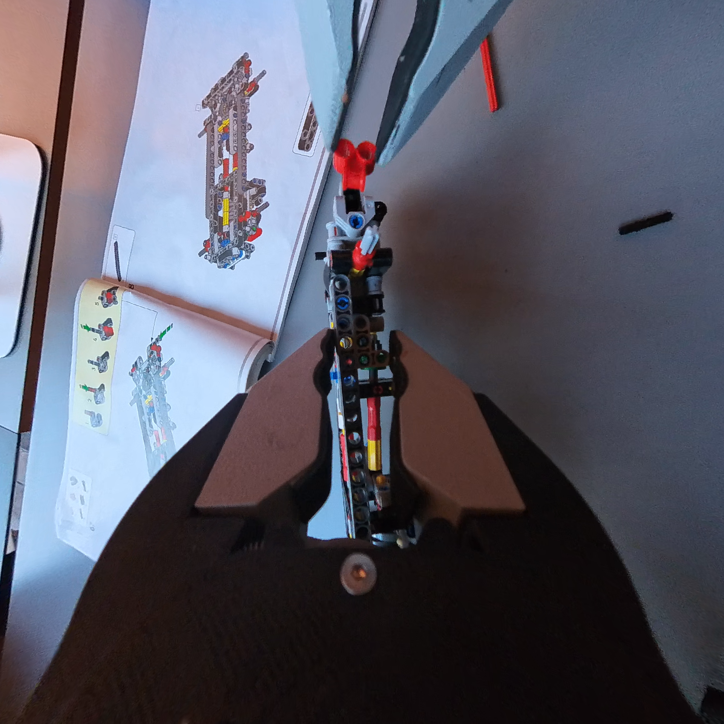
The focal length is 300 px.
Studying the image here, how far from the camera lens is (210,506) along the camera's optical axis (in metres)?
0.064

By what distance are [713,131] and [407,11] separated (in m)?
0.199

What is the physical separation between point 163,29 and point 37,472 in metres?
0.436

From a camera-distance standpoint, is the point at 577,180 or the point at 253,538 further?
the point at 577,180

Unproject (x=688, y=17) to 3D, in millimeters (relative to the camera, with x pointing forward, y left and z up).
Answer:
(166, -178, 188)

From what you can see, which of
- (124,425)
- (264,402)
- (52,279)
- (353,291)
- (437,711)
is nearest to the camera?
(437,711)

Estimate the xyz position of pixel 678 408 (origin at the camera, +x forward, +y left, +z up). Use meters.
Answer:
(0.174, -0.181, -0.027)

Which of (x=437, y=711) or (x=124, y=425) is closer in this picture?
(x=437, y=711)

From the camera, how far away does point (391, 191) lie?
213 millimetres

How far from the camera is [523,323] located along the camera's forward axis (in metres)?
0.194

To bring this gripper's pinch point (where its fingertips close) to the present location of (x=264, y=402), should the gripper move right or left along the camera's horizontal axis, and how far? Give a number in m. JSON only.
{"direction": "left", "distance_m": 0.029}

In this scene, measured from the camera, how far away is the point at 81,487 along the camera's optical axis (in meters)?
0.297

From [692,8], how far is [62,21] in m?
0.495

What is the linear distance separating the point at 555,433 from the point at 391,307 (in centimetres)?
13.4

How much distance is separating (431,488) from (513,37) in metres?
0.272

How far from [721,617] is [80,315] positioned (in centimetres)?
50.1

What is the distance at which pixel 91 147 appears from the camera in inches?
11.13

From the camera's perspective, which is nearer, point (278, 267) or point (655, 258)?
point (655, 258)

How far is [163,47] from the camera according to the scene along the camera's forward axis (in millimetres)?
252

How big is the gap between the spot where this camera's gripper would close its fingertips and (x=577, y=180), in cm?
16.4

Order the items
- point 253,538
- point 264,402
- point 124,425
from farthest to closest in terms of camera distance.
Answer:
point 124,425 → point 264,402 → point 253,538

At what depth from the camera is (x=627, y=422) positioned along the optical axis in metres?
0.181

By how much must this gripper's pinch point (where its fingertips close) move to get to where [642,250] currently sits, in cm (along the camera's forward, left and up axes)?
(2.4, -16.3, 5.0)

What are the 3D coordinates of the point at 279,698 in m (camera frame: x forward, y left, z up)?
(0.038, 0.010, -0.042)

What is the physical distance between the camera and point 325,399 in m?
0.102

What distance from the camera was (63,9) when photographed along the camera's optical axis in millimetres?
286

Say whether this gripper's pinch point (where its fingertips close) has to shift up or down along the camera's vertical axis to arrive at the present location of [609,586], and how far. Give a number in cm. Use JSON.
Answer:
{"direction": "down", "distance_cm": 5.3}
